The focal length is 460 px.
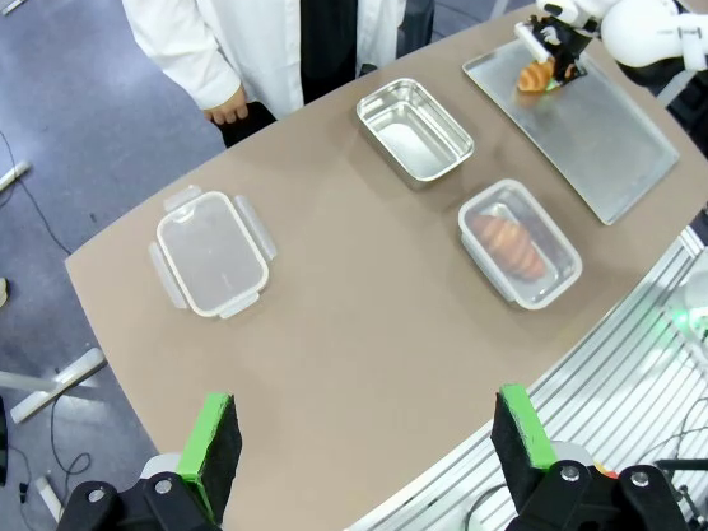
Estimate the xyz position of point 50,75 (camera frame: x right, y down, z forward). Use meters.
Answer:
(-1.563, -0.976, 1.871)

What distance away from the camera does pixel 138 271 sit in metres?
0.68

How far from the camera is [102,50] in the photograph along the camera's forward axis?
6.297ft

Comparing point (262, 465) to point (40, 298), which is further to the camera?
point (40, 298)

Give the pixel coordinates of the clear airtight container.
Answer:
[564,279]

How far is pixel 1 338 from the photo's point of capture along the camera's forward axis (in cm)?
146.2

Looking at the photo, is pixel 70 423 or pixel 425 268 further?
pixel 70 423

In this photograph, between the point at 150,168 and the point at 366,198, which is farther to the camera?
the point at 150,168

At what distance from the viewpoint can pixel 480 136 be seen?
2.558 feet

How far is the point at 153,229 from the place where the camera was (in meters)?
0.70

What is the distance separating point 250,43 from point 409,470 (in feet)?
2.32

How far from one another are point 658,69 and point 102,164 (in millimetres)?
1908

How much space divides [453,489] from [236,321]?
0.46 m

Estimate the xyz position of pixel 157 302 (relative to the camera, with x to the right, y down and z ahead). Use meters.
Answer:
(-0.302, 0.056, 0.664)

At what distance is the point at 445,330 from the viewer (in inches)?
26.36

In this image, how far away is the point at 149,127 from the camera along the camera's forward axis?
5.790 feet

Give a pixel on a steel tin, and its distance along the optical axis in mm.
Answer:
(380, 140), 704 mm

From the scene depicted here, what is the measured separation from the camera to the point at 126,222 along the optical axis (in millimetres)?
703

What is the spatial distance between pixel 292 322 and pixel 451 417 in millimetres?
268
